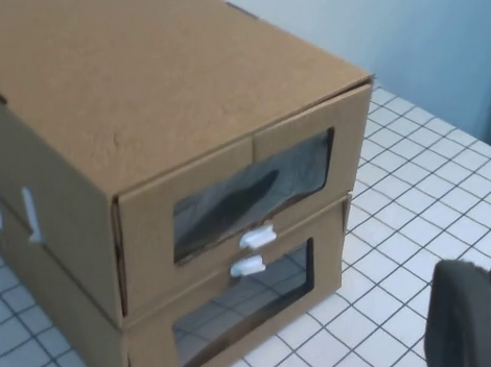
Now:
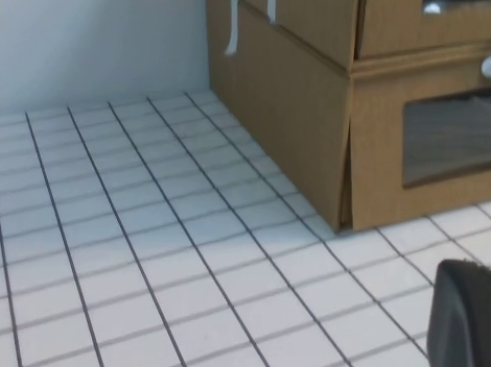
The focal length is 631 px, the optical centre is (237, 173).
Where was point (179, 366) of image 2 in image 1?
out of view
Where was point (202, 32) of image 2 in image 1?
out of view
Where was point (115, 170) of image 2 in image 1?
out of view
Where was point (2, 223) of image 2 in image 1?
out of view
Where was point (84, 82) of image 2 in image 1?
out of view
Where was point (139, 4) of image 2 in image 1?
out of view
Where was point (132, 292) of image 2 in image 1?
out of view
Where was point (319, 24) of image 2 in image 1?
[85, 272]
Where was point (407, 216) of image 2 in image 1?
out of view
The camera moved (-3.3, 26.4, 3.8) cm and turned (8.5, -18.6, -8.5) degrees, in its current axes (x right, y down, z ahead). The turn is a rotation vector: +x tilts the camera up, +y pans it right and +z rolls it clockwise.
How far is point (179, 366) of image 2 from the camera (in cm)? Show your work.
In image 1: out of view, so can't triangulate
Depth: about 39.6 cm
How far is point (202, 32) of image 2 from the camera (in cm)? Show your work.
In image 1: out of view, so can't triangulate
Depth: about 74.8 cm
